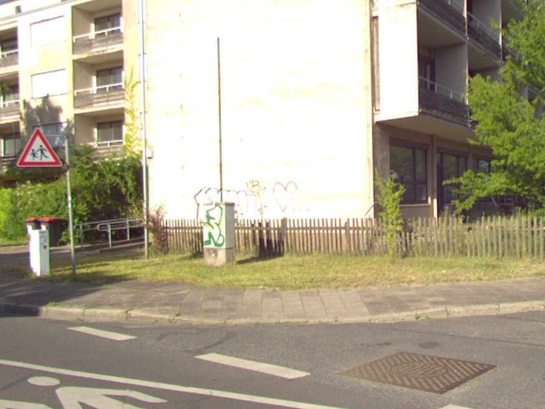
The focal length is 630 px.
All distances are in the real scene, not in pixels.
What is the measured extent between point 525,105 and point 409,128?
5.35 m

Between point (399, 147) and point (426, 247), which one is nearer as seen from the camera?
point (426, 247)

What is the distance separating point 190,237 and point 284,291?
22.9 feet

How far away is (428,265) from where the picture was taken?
489 inches

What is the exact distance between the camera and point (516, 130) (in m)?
12.8

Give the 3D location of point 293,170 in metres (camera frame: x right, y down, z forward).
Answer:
(0.64, -0.95, 18.10)

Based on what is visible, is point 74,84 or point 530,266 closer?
point 530,266

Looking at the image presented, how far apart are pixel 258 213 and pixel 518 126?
8.90 metres

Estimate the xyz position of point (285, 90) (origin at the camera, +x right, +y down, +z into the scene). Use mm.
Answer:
(408, -3216, 18261)

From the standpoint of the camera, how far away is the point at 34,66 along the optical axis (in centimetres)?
3608

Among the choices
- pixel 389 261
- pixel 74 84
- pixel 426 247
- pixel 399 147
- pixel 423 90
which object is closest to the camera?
pixel 389 261

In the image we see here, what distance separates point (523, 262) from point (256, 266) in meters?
5.60

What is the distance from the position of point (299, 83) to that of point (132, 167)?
451 inches

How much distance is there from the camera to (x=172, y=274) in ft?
43.2

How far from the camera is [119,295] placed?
35.8 ft

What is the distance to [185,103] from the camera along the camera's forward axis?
20.5 meters

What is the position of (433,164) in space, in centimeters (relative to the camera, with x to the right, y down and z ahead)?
(533, -127, 2015)

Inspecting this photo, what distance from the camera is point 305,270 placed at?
12.6 meters

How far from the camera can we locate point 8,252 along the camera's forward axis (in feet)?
76.8

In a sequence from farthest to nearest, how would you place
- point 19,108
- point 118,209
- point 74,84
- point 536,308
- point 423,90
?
point 19,108
point 74,84
point 118,209
point 423,90
point 536,308

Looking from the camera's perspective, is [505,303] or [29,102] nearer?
[505,303]

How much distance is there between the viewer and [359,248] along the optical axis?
54.7 feet

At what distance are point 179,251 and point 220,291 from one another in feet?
23.1
